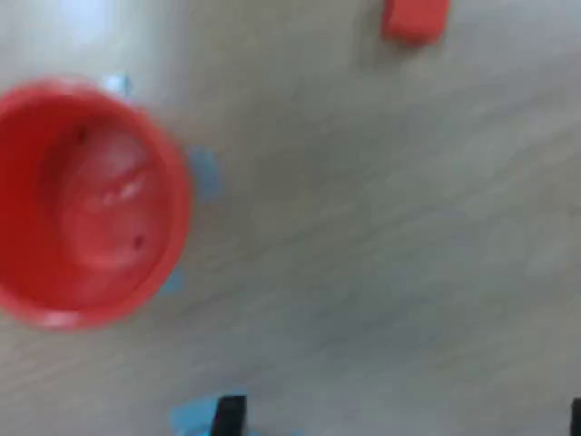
From the surface at (312, 409), how far is the red bin @ (86, 227), in cm? No need to be exact. -> 16
If I drew a straight line from the surface at (159, 192) to the surface at (171, 304), how long would it be, in cm? No need to be exact. -> 6
For this image, determine the depth of the red bin @ (86, 227). Use cm. No need to be exact. -> 29
What's the camera's distance to the surface at (305, 33), in cm? No need to be exact. -> 28
please estimate depth for the surface at (125, 208)
Use cm. No need to be exact. -> 29
How far does the surface at (159, 192) lie from the point of view of this shot, in cm? No need to be exact. -> 29
